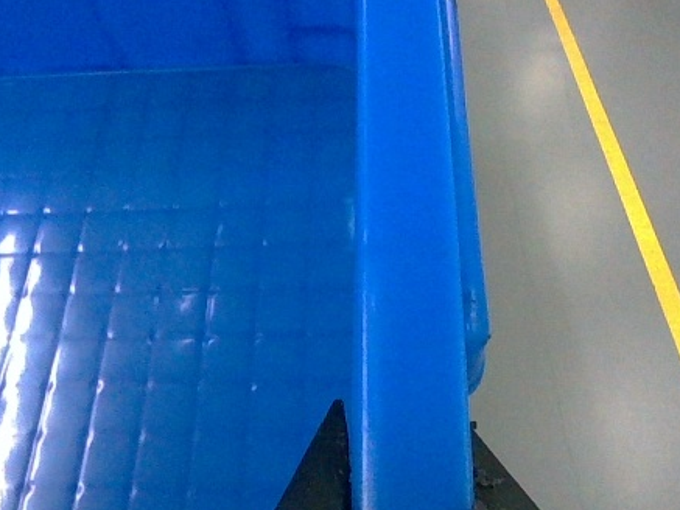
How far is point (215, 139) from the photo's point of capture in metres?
0.299

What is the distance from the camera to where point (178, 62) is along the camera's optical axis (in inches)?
12.42

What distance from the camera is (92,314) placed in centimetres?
26.7

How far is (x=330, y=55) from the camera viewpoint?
12.10 inches

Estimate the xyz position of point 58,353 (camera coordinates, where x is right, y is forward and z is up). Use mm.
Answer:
(-119, 259, -42)

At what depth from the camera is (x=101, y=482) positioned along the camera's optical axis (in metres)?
0.235

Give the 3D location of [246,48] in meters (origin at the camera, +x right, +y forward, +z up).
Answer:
(-0.046, 0.308, 0.101)

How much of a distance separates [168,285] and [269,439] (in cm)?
8.2

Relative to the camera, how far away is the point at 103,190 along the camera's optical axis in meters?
0.294

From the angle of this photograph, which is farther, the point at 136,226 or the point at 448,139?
the point at 136,226

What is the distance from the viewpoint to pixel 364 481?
3.04 inches

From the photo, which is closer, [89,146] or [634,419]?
[89,146]

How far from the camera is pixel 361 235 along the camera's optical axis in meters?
0.095

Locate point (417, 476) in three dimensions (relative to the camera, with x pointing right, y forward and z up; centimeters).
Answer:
(1.0, 7.7, -2.8)

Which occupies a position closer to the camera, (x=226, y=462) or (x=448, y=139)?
(x=448, y=139)

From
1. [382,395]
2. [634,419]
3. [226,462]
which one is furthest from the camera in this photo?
[634,419]

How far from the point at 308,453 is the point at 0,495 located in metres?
0.209

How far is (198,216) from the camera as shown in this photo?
0.284 metres

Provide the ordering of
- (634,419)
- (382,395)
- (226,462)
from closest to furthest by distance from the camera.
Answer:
1. (382,395)
2. (226,462)
3. (634,419)

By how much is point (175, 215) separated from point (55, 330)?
0.072 metres

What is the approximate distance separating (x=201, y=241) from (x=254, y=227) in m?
0.024

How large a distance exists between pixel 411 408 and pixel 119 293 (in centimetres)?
21.7
